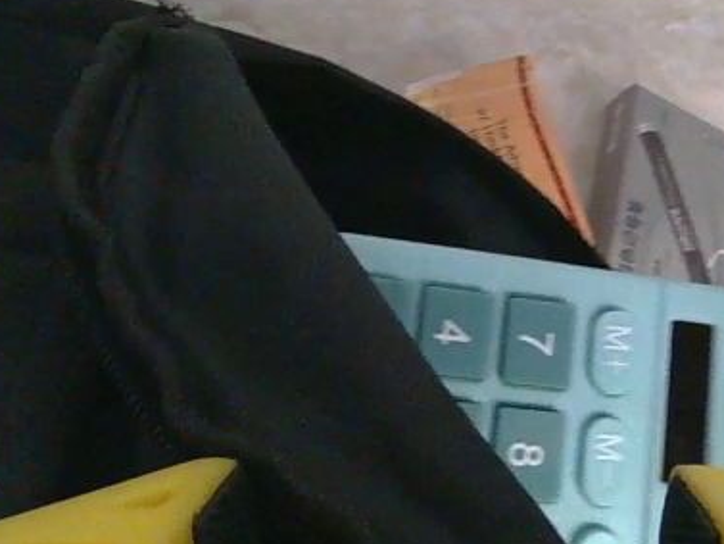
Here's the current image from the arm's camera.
Prompt: After img = np.flipud(img), which side of the calculator near (696,389) is the orange book near (504,131) on, left or right?
Response: Left.

Prompt: Looking through the wrist camera, on which side of the gripper would you not find the calculator near (696,389): right or left?
Response: Left.

Prompt: To slide the orange book near (504,131) to the nearest side edge of the photo, which way should it move, left or right?
Response: Right.

Prompt: Measured horizontally, which side edge of the photo is a longer distance from the grey box near (678,189): left or right?
Response: Left.

Prompt: Suppose a sound pulse were emitted from the camera. Which would it hit later, the calculator near (696,389) or the orange book near (504,131)?
Response: The orange book.

